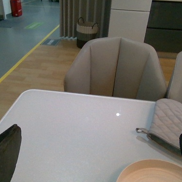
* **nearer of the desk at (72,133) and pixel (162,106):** The desk at (72,133)
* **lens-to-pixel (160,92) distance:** 82.9 centimetres
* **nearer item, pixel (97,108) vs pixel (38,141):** Pixel (38,141)
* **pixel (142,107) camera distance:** 74.2 centimetres
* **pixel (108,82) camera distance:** 93.6 centimetres
